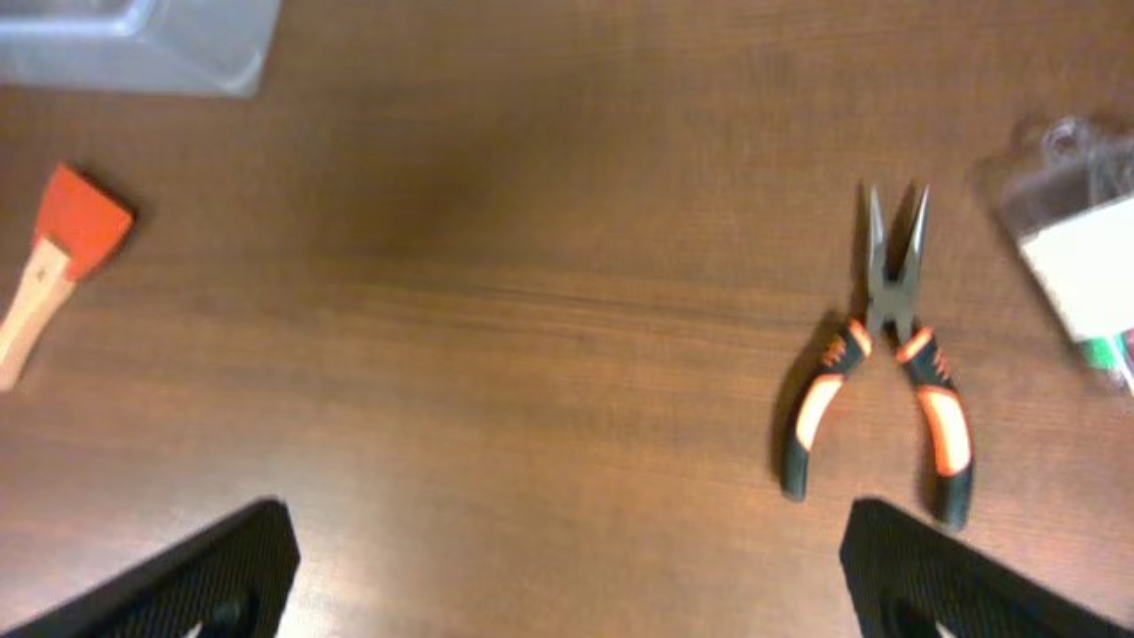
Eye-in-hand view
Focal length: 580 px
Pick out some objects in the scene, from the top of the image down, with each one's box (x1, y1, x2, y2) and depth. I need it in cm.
- clear plastic container: [0, 0, 280, 96]; 36.8 cm
- clear plastic bag: [999, 117, 1134, 393]; 25.3 cm
- orange brush: [0, 165, 133, 392]; 44.2 cm
- needle nose pliers: [781, 188, 975, 530]; 28.1 cm

